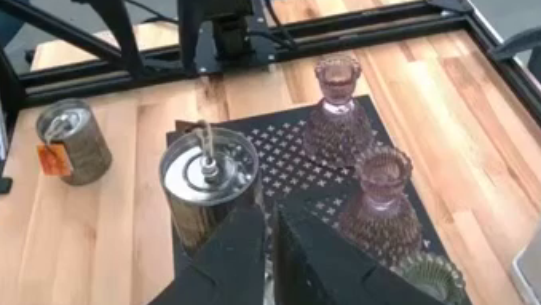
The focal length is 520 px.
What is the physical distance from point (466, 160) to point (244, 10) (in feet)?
1.213

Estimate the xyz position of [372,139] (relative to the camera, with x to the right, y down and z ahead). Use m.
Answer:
(0.096, -0.013, 0.507)

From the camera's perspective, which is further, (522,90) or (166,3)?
(166,3)

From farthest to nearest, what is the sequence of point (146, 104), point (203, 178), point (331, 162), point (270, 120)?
point (146, 104) > point (270, 120) > point (331, 162) > point (203, 178)

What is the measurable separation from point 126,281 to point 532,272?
16.27 inches

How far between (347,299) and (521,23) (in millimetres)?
2457

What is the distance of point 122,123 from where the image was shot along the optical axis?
76.3 cm

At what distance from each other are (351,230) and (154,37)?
2.006 feet

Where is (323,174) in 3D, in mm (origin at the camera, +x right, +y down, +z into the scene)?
(47, 20, 491)

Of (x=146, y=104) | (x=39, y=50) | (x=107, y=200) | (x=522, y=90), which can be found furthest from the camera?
(x=39, y=50)

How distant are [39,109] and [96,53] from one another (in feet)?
0.464

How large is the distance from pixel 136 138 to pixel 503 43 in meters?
0.542

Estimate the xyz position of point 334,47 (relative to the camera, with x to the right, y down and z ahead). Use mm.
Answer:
(99, -168, 830)

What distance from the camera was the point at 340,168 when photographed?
49.4cm

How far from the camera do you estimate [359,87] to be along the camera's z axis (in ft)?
2.531

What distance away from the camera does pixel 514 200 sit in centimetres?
61.8

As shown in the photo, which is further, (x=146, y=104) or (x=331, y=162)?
(x=146, y=104)

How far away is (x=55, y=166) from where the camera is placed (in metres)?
0.648

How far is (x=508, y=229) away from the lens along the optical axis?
1.950 ft

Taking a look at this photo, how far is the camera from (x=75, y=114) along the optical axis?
25.61 inches

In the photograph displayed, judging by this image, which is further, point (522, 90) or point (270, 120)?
point (522, 90)

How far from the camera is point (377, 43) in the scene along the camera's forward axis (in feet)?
2.742

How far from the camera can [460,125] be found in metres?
0.702
